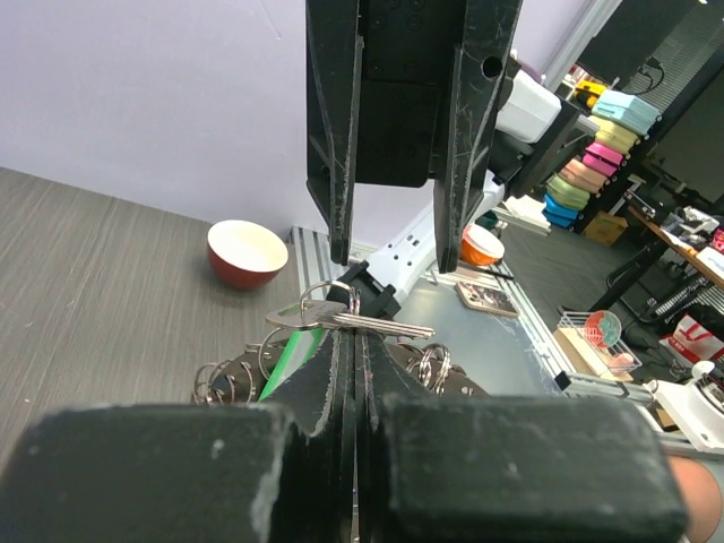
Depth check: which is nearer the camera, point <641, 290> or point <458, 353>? point <458, 353>
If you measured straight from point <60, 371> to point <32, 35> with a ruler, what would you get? 44.9 cm
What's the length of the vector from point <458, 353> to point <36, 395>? 59.4 cm
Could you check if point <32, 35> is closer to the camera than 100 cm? yes
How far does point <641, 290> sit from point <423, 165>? 442.4 cm
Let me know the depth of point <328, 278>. 77.5 cm
